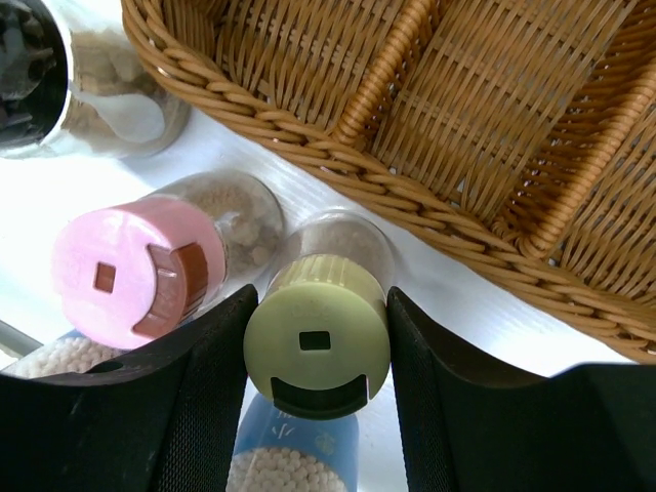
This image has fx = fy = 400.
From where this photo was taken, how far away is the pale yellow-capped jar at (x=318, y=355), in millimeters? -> That's 118 mm.
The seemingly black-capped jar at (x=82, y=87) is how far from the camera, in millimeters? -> That's 139 mm.
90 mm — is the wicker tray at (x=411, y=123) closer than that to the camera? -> No.
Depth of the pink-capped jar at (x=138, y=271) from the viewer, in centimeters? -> The camera is 12.3 cm from the pink-capped jar at (x=138, y=271).
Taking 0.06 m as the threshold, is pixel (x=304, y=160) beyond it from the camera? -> Yes.
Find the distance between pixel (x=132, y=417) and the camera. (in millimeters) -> 61 mm or so.
